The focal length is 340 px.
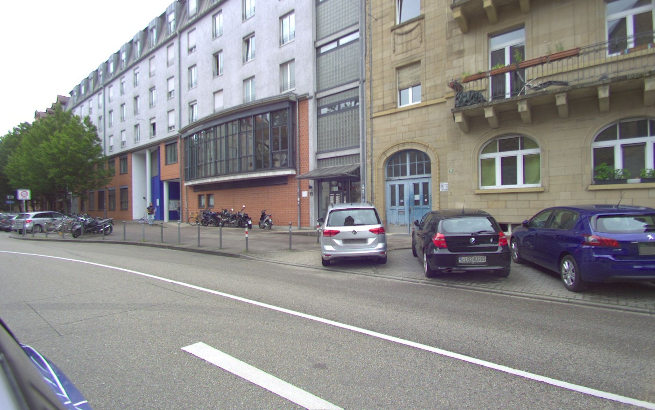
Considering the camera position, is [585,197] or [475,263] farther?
[585,197]

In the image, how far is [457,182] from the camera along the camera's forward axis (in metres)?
13.0

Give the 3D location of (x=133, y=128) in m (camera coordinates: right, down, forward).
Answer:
(-19.19, -7.37, 34.53)

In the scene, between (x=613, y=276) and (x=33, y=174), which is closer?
(x=613, y=276)

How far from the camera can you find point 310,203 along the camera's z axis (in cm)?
1849

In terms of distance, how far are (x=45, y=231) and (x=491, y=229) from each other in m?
26.7

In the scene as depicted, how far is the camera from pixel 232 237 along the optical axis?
1702 centimetres

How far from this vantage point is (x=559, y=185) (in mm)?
10926

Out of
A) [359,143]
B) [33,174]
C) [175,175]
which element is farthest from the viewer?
[33,174]

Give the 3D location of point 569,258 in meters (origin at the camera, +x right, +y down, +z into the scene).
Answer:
(4.49, 0.96, 6.20)

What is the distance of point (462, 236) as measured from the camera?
6743mm

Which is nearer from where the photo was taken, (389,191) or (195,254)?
(195,254)

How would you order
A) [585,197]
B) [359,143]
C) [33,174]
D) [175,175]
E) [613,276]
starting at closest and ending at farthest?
[613,276]
[585,197]
[359,143]
[175,175]
[33,174]

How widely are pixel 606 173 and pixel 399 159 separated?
28.4 feet

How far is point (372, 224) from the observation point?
858cm

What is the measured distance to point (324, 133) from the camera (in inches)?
726

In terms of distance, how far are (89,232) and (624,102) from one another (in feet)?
80.6

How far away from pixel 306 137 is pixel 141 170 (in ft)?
81.6

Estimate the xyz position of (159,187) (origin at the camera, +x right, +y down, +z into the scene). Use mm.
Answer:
(-15136, -1435, 31555)

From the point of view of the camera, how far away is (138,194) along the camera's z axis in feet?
116

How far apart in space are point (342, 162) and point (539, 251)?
11478 mm

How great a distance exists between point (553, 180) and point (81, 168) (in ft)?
121

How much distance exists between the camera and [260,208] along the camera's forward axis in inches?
839
